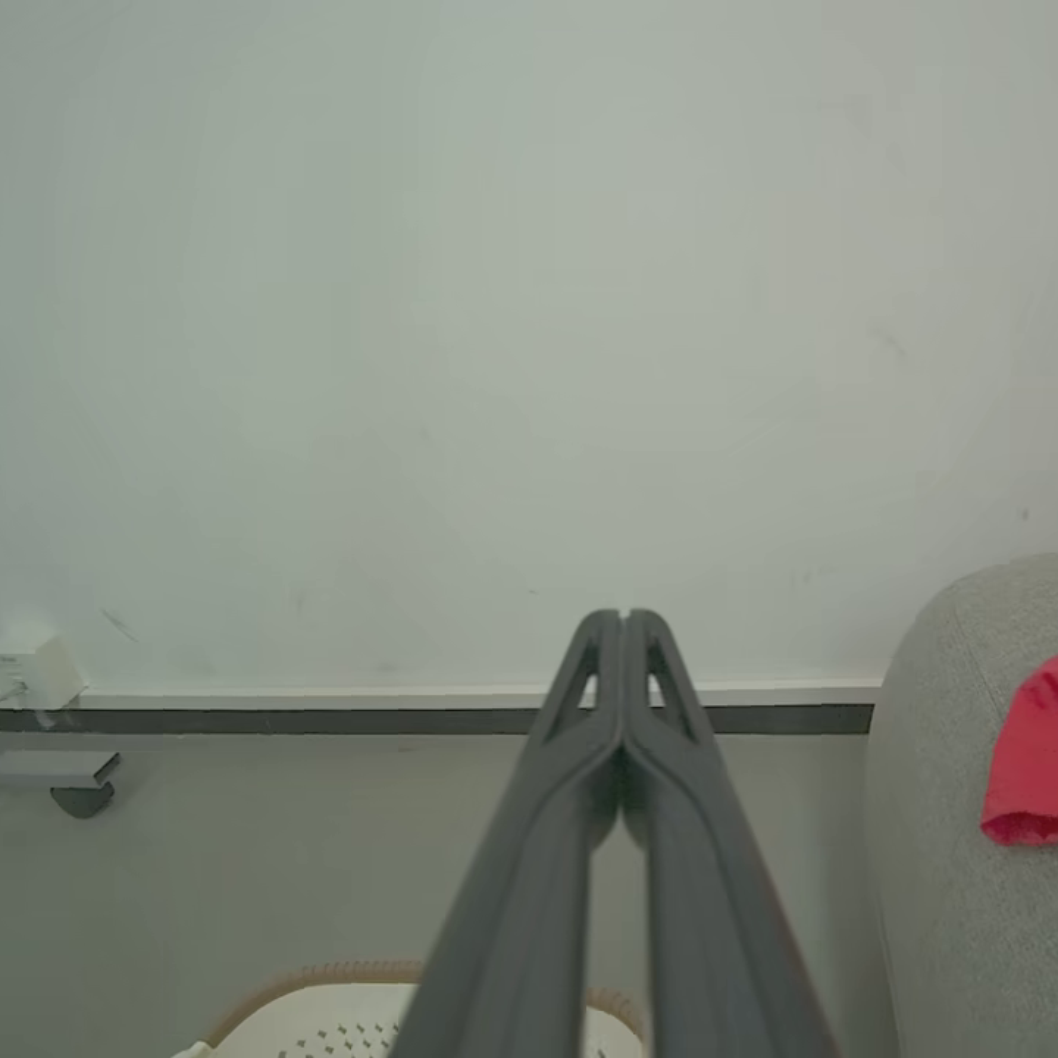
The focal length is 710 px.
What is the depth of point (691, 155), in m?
0.55
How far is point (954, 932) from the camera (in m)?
0.31
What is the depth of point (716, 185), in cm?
55.8
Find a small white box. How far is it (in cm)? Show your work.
Position in the image: (28, 659)
Edges: (20, 634), (48, 708)
Apparent size = sqrt((48 - 20)**2 + (708 - 634)**2) = 79 px
Physical size ~ 10.1 cm
Distance from the camera = focal length * physical size / apparent size = 710 * 10.1 / 79 = 90.8 cm
